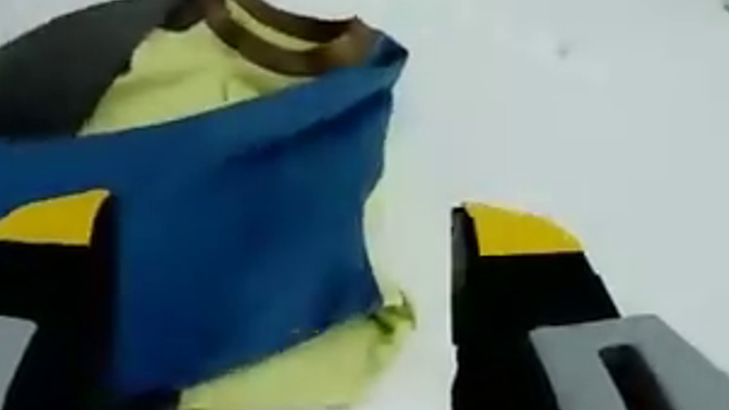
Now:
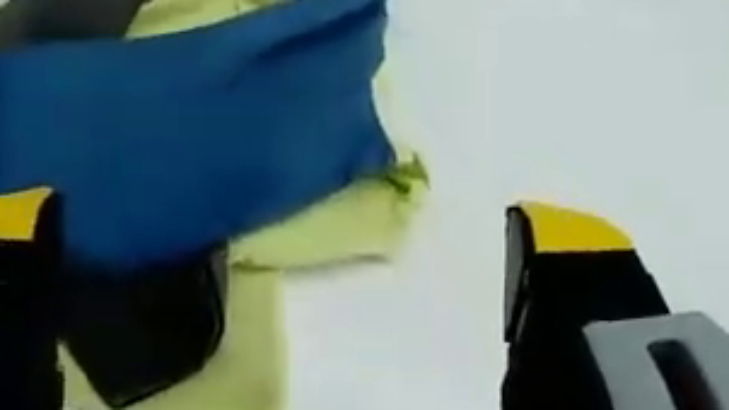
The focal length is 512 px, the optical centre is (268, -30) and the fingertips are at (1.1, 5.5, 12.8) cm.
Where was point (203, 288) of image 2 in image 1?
out of view
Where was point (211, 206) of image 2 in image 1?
[170, 343]
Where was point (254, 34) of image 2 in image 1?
[242, 129]
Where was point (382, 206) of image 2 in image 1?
[359, 352]
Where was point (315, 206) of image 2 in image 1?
[284, 353]
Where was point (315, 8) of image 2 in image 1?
[312, 99]
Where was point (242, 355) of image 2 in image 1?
out of view
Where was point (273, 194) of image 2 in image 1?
[241, 332]
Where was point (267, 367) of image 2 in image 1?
out of view
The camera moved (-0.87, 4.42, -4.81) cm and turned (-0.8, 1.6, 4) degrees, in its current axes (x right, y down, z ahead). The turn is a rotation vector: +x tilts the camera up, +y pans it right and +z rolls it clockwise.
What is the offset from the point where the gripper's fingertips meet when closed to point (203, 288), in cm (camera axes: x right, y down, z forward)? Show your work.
In image 1: out of view, so can't triangulate
Estimated depth: about 16.9 cm
Right of the camera: about -2.5 cm
Down from the camera: about 12.3 cm
From the fingertips = (right, down, depth) - fingertips = (-2.5, 12.3, 16.9) - (1.1, 5.5, 12.8) = (-3.6, 6.8, 4.1) cm
Is that point where the fingertips would close? no
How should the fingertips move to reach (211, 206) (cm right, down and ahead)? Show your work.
In image 1: (170, 343)
Lens distortion: too large to triangulate
Estimated depth: about 20.2 cm
Right of the camera: about -2.5 cm
Down from the camera: about 10.1 cm
From the fingertips = (right, down, depth) - fingertips = (-2.5, 10.1, 20.2) - (1.1, 5.5, 12.8) = (-3.6, 4.6, 7.4) cm
Is that point where the fingertips would close? no
